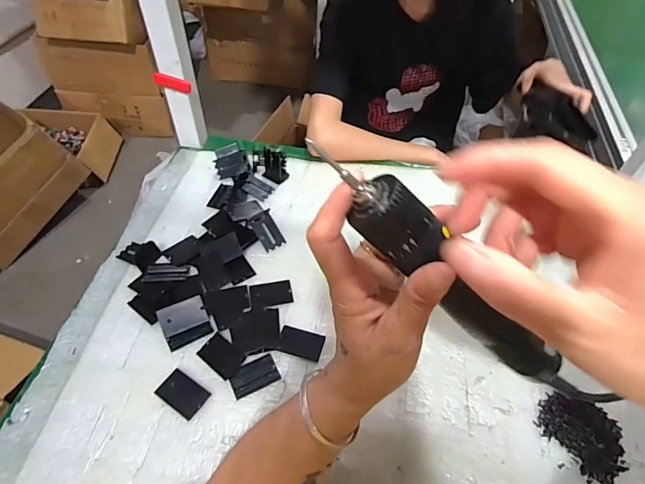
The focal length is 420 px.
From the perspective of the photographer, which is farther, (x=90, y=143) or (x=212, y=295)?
(x=90, y=143)

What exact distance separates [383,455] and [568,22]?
124.6 cm

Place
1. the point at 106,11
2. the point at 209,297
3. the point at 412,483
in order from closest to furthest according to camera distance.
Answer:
the point at 412,483
the point at 209,297
the point at 106,11

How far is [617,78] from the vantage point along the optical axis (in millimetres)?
2231

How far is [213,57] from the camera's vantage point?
87.58 inches

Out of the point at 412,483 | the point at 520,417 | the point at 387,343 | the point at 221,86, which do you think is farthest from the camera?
the point at 221,86

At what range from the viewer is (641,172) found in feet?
2.09

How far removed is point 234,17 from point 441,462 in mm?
2149

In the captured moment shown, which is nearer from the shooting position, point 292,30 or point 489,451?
point 489,451

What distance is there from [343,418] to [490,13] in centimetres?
87.6

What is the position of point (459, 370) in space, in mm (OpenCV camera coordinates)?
(165, 156, 501)

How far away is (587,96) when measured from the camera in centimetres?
63.4

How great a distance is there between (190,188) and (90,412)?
0.35 meters

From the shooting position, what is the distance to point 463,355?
51.5 centimetres

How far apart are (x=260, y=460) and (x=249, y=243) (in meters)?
0.35

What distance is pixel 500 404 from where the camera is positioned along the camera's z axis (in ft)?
1.56

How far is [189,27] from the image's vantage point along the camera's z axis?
8.401ft

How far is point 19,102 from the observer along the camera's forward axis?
76.48 inches

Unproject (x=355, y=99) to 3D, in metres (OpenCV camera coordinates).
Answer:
(0.069, -0.300, 0.872)

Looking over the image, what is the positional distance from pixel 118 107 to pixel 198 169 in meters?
1.44

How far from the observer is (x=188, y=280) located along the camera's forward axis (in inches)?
22.17

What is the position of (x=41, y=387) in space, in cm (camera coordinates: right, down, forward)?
(-31.9, 16.5, 47.1)
